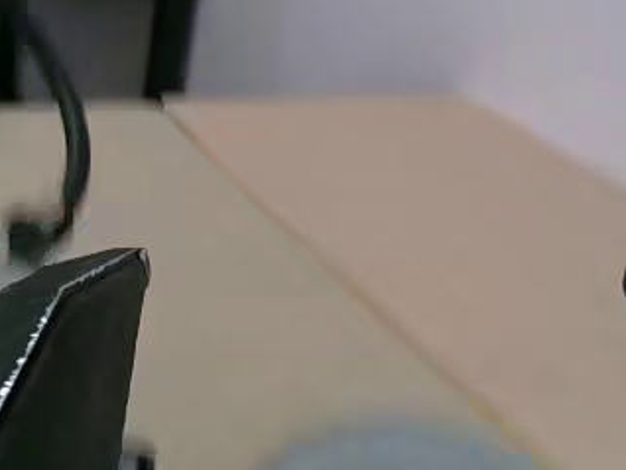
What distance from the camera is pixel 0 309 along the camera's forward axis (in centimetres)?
7.6

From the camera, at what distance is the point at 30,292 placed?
7.8 centimetres

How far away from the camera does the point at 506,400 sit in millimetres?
394

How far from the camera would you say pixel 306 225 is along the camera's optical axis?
523 mm

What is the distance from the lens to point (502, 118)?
824mm

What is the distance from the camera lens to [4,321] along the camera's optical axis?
0.240 ft

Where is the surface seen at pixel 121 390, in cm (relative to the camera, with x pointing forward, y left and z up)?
(9.4, 2.3, -1.9)

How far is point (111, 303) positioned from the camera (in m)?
0.09

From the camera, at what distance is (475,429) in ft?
1.21

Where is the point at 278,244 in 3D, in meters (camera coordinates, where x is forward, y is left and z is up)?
(0.494, 0.021, -0.006)

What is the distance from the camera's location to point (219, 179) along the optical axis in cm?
55.9
